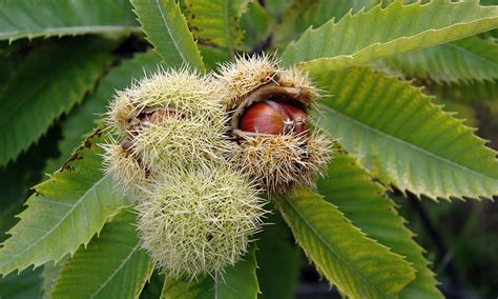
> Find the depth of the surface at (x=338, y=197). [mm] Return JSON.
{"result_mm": 533}
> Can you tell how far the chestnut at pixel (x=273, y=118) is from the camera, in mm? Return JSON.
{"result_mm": 456}
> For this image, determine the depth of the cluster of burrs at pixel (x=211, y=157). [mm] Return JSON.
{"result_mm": 443}
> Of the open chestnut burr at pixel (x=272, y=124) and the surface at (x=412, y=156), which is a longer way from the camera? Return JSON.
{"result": "surface at (x=412, y=156)"}
